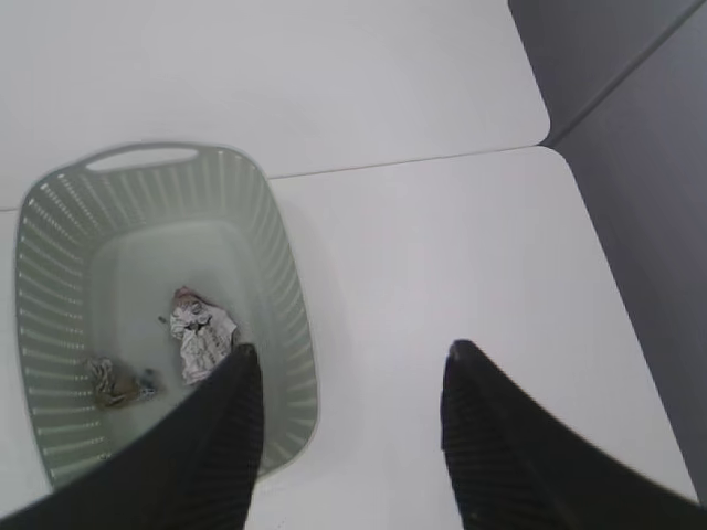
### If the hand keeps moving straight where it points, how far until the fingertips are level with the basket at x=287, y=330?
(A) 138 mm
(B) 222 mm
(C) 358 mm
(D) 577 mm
(B)

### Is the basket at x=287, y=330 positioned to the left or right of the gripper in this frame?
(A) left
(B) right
(A)

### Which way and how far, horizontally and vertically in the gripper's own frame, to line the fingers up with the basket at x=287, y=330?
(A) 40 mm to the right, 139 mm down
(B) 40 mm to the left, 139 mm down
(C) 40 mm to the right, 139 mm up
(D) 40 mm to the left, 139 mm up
(B)

